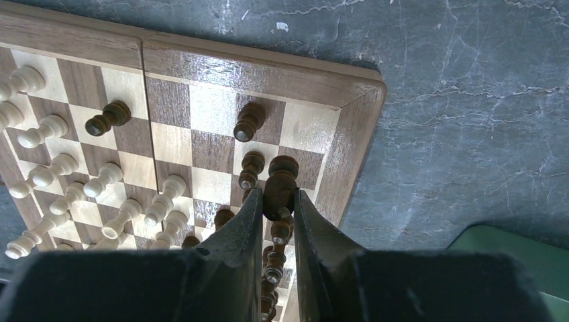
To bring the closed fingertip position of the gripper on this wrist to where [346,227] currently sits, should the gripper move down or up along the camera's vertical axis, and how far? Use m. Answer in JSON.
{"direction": "down", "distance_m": 0.041}

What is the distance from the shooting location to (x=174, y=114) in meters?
0.188

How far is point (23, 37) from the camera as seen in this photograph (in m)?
0.174

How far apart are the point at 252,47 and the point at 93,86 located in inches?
4.18

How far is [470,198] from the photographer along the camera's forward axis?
0.221 metres

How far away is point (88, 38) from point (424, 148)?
0.742 ft

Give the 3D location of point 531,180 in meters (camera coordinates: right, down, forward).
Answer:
(0.178, 0.014, 0.205)

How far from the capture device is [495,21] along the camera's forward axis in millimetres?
158

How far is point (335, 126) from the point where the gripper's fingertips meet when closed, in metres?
0.059

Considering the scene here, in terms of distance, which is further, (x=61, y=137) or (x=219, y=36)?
(x=61, y=137)

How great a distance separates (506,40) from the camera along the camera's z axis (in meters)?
0.162

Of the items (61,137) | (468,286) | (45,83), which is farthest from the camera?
(61,137)

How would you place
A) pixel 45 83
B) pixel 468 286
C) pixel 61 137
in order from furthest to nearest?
pixel 61 137, pixel 45 83, pixel 468 286

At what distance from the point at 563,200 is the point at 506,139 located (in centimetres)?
7.4

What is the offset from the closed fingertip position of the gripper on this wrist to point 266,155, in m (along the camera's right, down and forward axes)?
(-0.010, -0.021, 0.046)

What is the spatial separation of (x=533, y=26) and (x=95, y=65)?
0.833 feet

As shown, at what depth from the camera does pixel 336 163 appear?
19.1 centimetres

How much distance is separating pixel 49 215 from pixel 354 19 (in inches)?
11.30

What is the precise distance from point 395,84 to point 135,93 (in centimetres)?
16.6

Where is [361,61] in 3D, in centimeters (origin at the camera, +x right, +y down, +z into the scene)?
(4.8, -6.2, 17.9)

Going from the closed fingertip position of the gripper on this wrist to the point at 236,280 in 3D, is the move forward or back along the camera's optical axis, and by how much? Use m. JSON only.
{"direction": "back", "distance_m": 0.100}

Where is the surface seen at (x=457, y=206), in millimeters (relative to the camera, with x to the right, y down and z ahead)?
(137, 36, 226)

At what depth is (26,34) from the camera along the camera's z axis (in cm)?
17.3

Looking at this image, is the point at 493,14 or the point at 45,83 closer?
the point at 493,14

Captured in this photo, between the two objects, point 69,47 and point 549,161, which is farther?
point 549,161

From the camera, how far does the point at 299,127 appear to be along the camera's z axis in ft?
0.593

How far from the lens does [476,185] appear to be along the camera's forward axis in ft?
0.702
